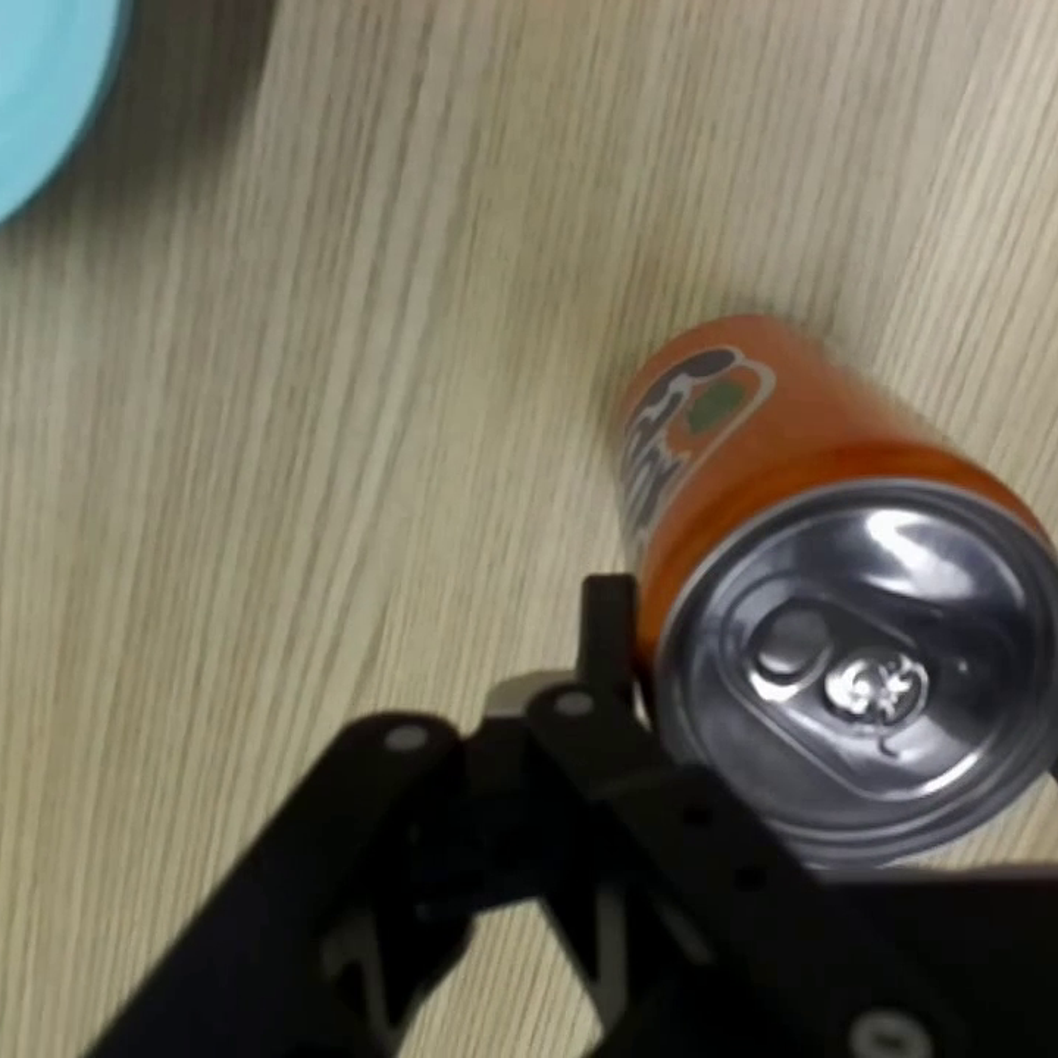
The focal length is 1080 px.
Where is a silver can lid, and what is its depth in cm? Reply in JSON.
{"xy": [870, 673], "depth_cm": 13.9}
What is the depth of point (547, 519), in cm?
24.6
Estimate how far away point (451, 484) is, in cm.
24.2
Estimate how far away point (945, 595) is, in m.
0.14
